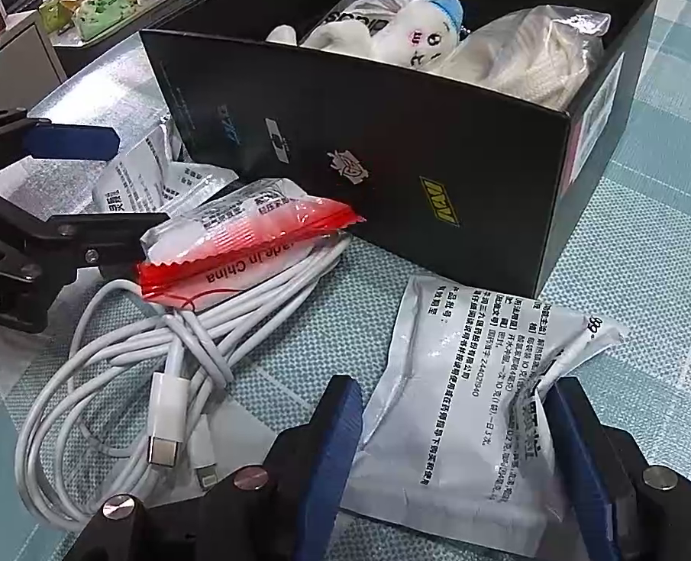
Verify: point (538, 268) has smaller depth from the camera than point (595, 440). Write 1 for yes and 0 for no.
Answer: 0
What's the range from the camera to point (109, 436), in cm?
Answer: about 14.3 cm
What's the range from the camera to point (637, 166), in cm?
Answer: about 16.7 cm
